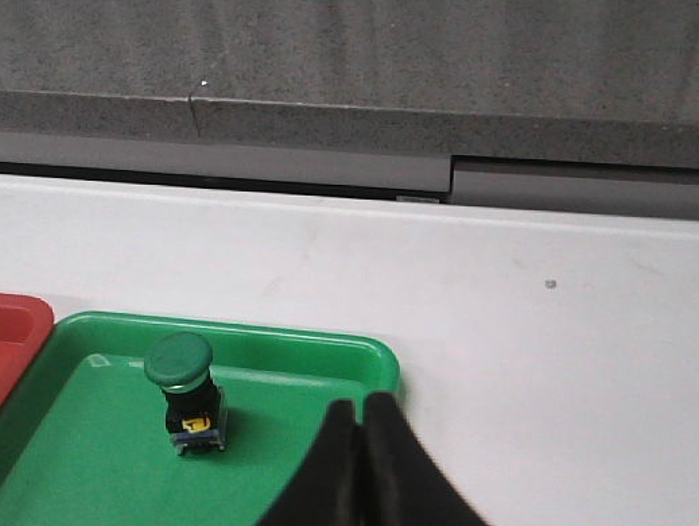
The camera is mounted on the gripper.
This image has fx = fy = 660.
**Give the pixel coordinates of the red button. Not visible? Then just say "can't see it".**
can't see it

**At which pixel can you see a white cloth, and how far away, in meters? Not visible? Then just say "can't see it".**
can't see it

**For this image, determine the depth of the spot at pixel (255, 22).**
Around 0.682m.

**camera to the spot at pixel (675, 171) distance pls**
Around 0.546m.

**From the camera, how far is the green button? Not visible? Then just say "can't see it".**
Around 0.379m.

